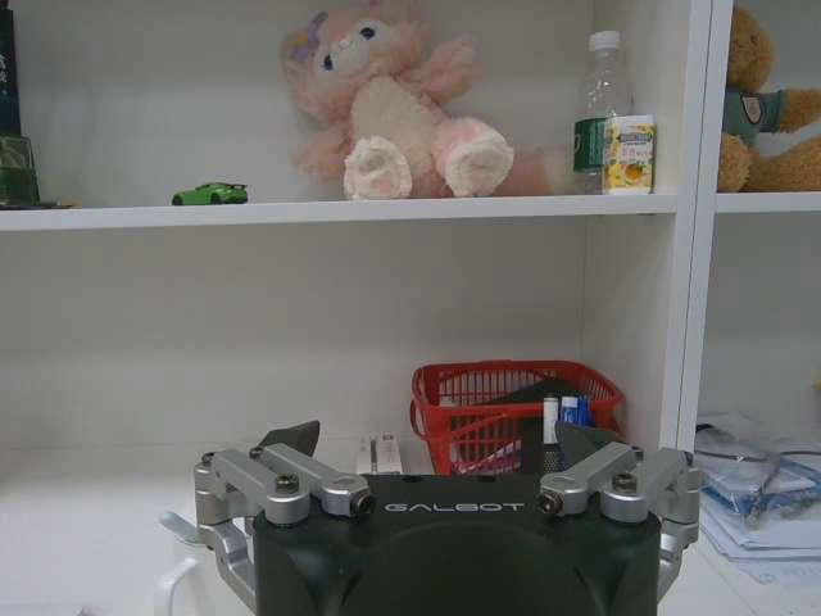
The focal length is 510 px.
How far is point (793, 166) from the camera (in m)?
0.534
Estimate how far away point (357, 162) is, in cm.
51.0
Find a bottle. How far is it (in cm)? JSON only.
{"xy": [606, 89], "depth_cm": 55.6}
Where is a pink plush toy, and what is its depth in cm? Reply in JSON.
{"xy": [357, 73], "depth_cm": 57.6}
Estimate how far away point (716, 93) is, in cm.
46.2
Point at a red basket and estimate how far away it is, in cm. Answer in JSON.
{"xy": [471, 439], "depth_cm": 58.7}
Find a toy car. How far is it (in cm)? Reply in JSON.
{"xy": [214, 193], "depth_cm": 51.0}
